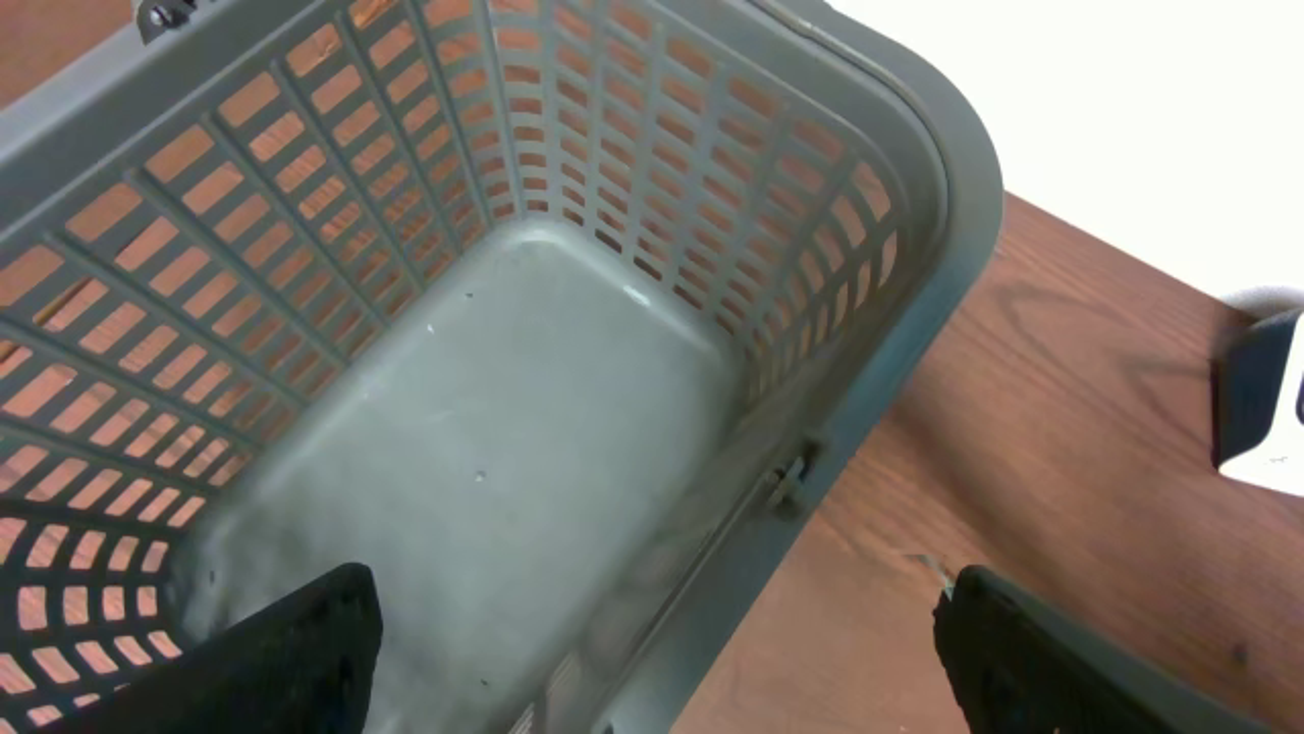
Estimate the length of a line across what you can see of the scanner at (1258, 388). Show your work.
True size ≈ 12.4 cm
Endpoints: (1258, 321), (1258, 486)
Size in pixels = 486 − 321 = 165 px
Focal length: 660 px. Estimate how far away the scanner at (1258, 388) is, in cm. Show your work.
Depth = focal length × true size / size in pixels = 660 × 12.4 / 165 = 49.6 cm
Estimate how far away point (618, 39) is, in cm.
30.4
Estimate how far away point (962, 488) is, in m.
0.485
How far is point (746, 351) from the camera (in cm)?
46.4
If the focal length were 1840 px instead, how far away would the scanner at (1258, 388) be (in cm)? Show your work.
Depth = focal length × true size / size in pixels = 1840 × 12.4 / 165 = 138.3 cm
